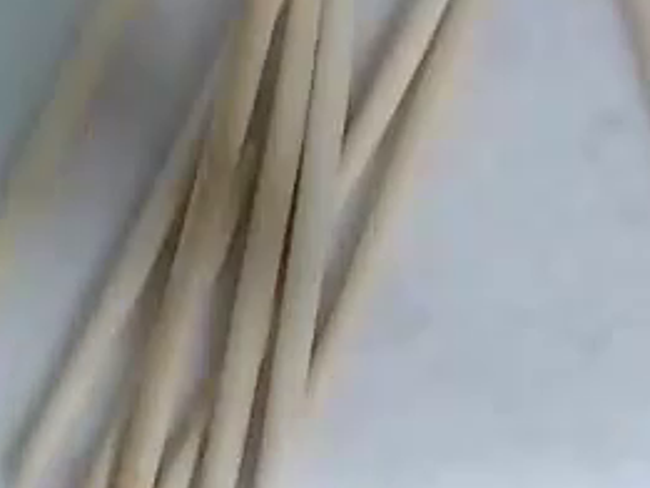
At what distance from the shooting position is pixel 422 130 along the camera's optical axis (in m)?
0.178

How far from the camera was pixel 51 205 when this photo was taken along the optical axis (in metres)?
0.173

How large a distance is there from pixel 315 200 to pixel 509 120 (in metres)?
0.032

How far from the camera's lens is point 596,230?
181mm

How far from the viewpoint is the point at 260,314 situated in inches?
6.93

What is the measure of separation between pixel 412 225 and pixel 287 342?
27 millimetres

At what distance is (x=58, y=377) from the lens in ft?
0.572

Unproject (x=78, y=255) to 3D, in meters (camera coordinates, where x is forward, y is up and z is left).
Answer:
(0.174, -0.002, 0.038)

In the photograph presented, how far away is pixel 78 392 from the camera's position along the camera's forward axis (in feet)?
0.573

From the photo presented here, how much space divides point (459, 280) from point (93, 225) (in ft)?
0.190

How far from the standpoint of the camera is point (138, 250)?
0.174 m

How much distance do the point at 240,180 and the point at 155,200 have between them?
0.53 inches

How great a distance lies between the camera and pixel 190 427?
0.582ft

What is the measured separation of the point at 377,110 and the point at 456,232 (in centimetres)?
2.3

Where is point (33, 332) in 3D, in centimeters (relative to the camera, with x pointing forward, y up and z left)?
(17.4, -1.4, 4.6)

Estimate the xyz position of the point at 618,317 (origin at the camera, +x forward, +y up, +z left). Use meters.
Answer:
(0.182, -0.012, -0.046)

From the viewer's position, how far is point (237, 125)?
0.573 feet
